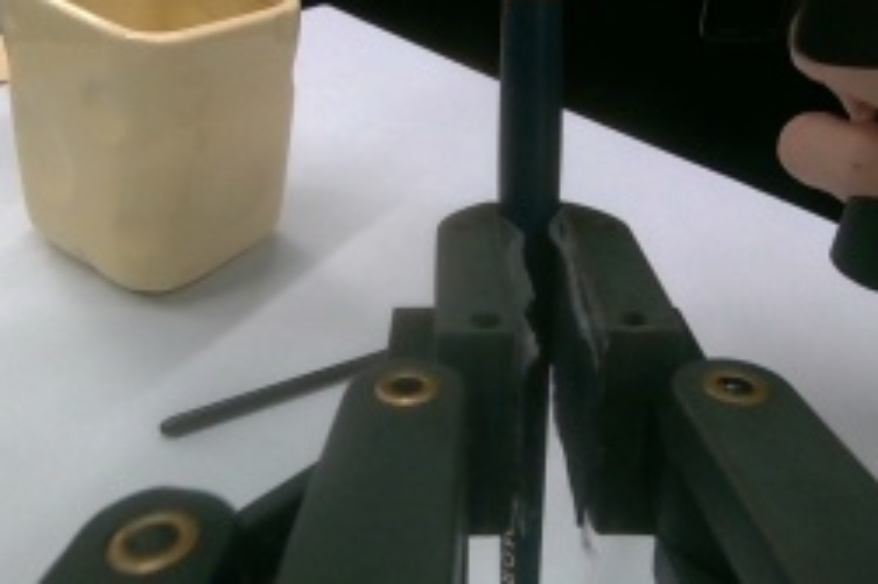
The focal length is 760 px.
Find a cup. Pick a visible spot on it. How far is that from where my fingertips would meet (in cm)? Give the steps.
Where the fingertips would meet: at (525, 265), depth: about 11.2 cm
Cup: at (96, 26), depth: about 23.3 cm
Forward = object depth - fingertip depth = 23.3 - 11.2 = 12.1 cm
Right of the fingertips: about -12.1 cm
Down from the fingertips: about -6.7 cm
Total distance = sqrt(forward^2 + right^2 + down^2) = sqrt(12.1^2 + (-12.1)^2 + (-6.7)^2) = 18.4 cm
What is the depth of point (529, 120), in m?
0.086
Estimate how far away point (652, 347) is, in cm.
6.6
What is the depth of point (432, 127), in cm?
46.9
